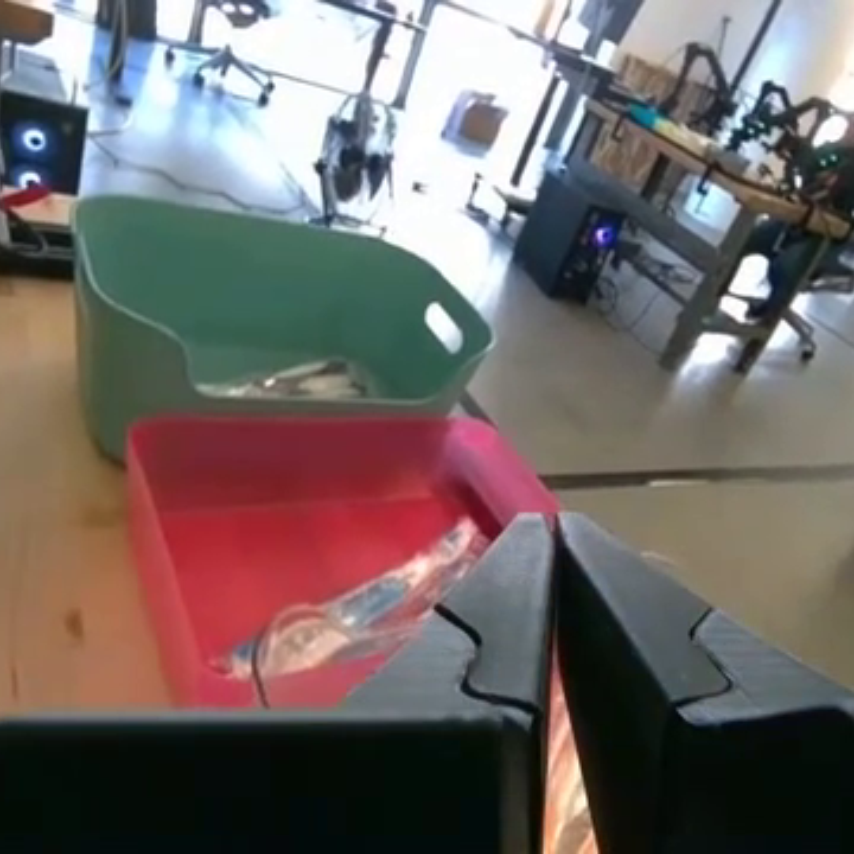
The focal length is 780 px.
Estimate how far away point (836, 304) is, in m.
5.273
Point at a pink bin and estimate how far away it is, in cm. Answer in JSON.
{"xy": [285, 506], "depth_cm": 51.0}
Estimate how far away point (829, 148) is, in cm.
331.2
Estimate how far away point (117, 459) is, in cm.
47.7
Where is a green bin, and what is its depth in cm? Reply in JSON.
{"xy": [226, 297], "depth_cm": 60.6}
